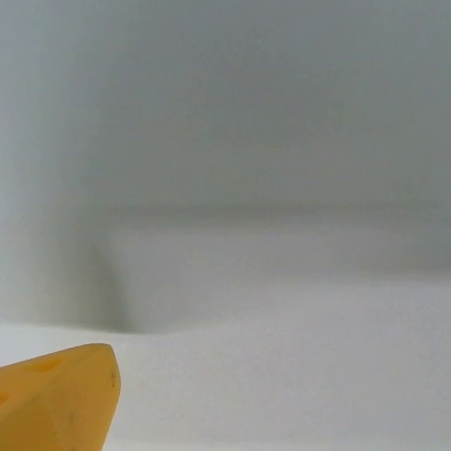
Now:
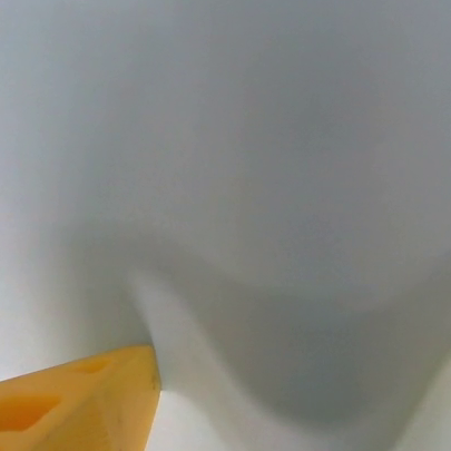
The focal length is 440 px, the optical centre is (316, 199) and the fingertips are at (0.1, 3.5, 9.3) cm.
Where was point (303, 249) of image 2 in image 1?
[290, 235]
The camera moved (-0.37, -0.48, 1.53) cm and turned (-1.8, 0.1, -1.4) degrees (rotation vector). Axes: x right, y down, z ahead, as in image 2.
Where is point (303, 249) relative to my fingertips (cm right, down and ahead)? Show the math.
Same point in image 1: (290, 235)
Lens distortion: small
With the camera's turn undone = (290, 235) rotated by (1.8, -0.1, 1.4) degrees = (289, 220)
Parallax in y = 220 - 249 = -29 px
Pixels from centre = 220 - 199 = 21 px
Depth = (focal length × move down - pixels from centre × move ahead) / parallax = (440 × (-0.48) - 21 × 1.53) / (-29) = (-211.2 - 32.13) / (-29) = -243.33 / (-29) = 8.4 cm
Right of the camera = (x - centre x) × depth / focal length = (303 - 316) × 8.4 / 440 = -0.2 cm
Down from the camera = (y - centre y) × depth / focal length = (249 - 199) × 8.4 / 440 = 1.0 cm
Offset = (right, down, depth) - fingertips = (-0.2, 1.0, 8.4) - (0.1, 3.5, 9.3) = (-0.3, -2.5, -0.9) cm
Between the fingers? no
